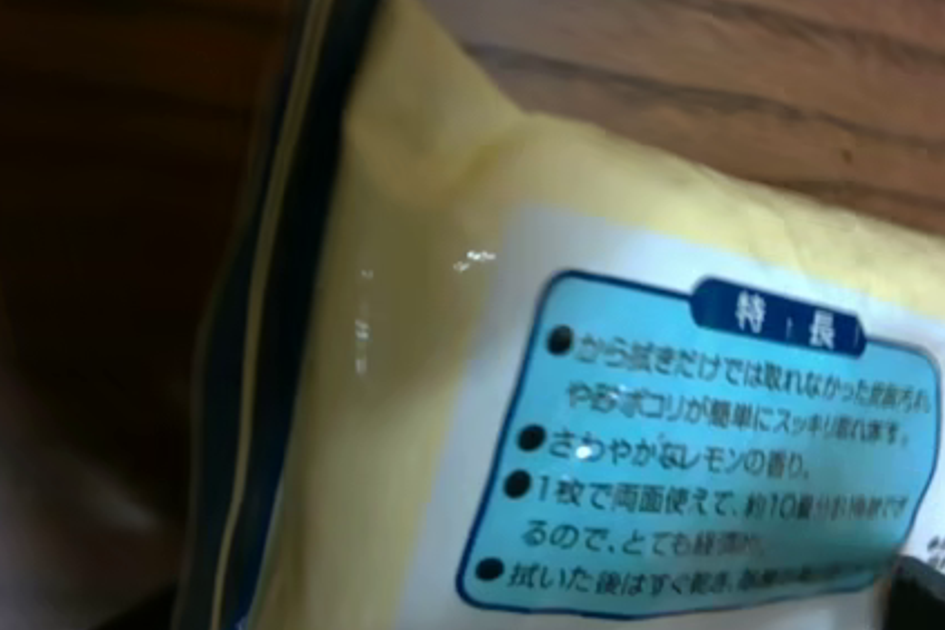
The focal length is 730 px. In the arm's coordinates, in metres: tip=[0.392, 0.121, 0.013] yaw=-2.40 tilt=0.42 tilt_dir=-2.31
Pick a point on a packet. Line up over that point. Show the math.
Packet: at (617, 389)
Spot straight below the gripper: (561, 595)
Error right in the picture ≈ 0.001 m
Error up in the picture ≈ 0.036 m
Picture right, in the arm's axes = (cos(yaw), sin(yaw)) = (cos(-2.40), sin(-2.40)) = (-0.737, -0.675)
Picture up, in the arm's axes = (-sin(yaw), cos(yaw)) = (0.675, -0.737)
Move = error right × picture right + error up × picture up = 0.001 × (-0.737, -0.675) + 0.036 × (0.675, -0.737) = (0.024, -0.027) m
Target = tip + move = (0.392, 0.121) + (0.024, -0.027) = (0.416, 0.094) m
Length of the move = √(0.024² + (-0.027)²) = 0.036 m
Already lined up (within 0.02 m)? 0.036 ≥ 0.02, so no
